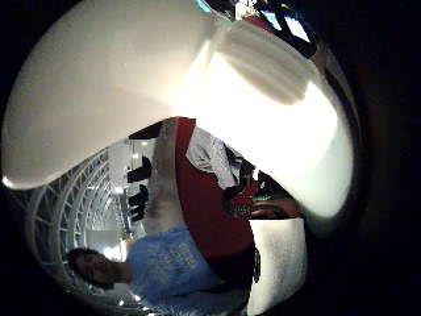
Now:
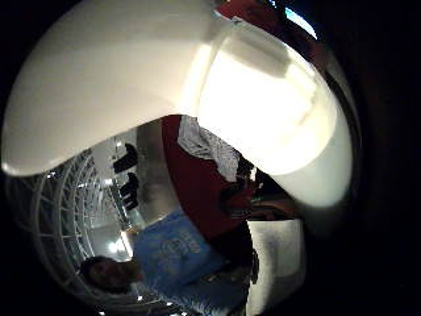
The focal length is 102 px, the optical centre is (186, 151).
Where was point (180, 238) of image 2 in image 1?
[178, 251]
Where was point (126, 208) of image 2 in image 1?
[132, 219]
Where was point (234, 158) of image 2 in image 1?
[229, 170]
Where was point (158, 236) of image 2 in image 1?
[156, 246]
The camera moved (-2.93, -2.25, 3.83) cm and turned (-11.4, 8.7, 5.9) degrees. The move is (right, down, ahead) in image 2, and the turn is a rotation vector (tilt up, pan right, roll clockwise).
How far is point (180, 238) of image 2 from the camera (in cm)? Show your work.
Match in image 1: (178, 251)
Lens distortion: too large to triangulate
Depth by eye ≈ 42.0 cm
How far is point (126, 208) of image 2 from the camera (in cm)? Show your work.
Match in image 1: (132, 219)
Lens distortion: too large to triangulate
Depth by eye ≈ 425.7 cm
